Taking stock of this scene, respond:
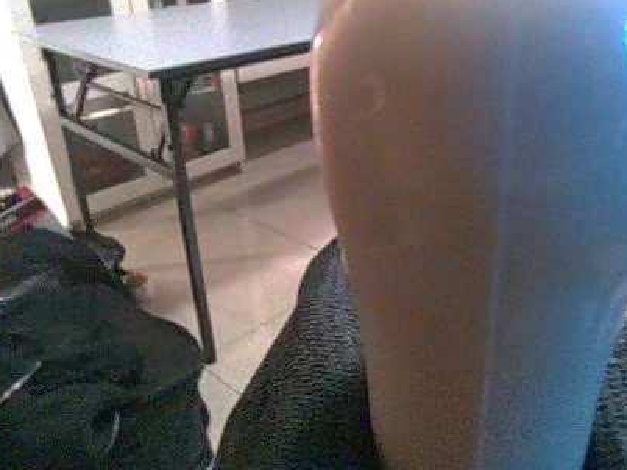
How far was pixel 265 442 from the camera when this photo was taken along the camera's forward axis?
0.060m

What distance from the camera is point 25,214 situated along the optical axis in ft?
4.778

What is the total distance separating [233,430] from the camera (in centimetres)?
6.5

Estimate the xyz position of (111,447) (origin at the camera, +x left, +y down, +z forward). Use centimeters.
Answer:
(30.9, 32.7, 103.4)

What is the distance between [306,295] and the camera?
2.89 inches

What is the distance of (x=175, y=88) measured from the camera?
4.118 feet

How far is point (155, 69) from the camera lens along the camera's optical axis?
1.166 metres

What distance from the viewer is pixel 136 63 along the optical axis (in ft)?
3.977

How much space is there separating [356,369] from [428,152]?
0.079 ft

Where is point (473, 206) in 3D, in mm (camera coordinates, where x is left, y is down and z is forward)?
(-13, -2, 50)

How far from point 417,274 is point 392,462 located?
0.061 ft

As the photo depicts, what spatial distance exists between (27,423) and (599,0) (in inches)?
41.93

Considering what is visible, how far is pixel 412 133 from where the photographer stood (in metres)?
0.050

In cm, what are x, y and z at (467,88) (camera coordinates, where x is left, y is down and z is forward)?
(-1.2, -1.1, 4.7)

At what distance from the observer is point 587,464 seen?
0.058 m
